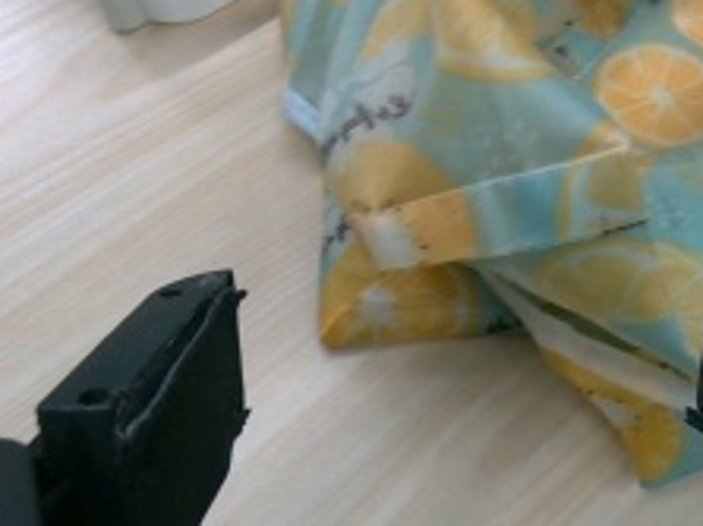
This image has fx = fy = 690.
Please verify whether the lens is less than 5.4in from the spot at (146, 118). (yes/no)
no
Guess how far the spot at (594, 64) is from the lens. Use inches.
about 9.2in
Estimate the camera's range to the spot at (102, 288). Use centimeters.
about 20.5cm
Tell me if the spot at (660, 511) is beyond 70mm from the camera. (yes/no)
yes
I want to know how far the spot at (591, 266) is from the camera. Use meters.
about 0.128m
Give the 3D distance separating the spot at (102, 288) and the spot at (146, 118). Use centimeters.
about 6.4cm
